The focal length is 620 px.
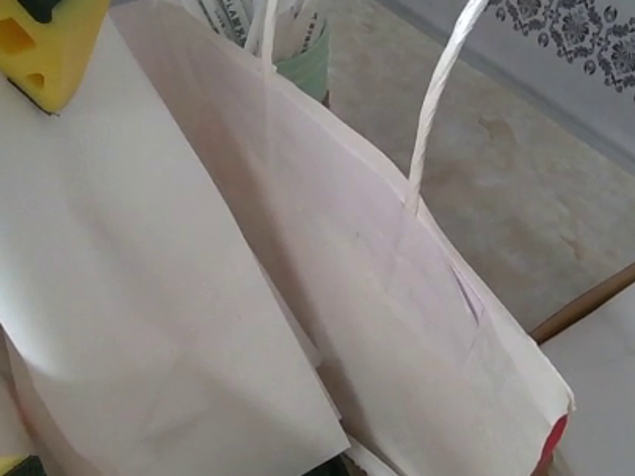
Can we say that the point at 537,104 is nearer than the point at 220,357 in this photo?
No

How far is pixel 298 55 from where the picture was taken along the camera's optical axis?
0.41 metres

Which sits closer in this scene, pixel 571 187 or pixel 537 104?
pixel 571 187

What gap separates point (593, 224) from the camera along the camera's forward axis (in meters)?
0.52

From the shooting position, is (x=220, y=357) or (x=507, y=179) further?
(x=507, y=179)

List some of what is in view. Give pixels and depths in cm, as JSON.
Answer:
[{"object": "folded white paper sheet", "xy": [115, 296], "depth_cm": 18.8}]

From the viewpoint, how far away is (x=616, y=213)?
0.52m

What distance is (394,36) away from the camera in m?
0.71

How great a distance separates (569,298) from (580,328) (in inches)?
2.80

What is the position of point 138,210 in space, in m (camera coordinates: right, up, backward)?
(-0.053, 0.008, -0.188)

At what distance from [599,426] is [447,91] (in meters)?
0.38

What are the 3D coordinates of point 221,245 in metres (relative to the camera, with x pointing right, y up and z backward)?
(-0.031, -0.002, -0.205)

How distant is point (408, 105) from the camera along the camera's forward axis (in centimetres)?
62.3

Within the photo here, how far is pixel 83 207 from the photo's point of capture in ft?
0.59

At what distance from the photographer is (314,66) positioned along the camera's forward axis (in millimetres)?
429

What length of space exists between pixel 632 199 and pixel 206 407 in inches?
18.17

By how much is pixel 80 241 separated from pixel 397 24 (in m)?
0.62

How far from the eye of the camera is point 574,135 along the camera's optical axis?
61.5cm
